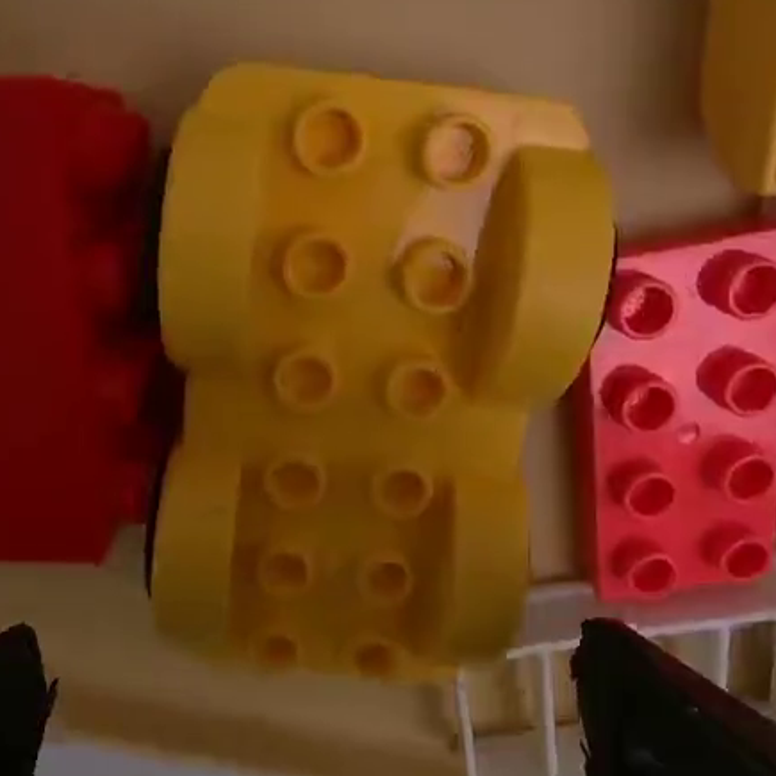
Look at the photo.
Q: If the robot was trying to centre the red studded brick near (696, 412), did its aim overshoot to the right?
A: No
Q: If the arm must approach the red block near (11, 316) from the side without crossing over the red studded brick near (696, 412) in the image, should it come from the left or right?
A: Left
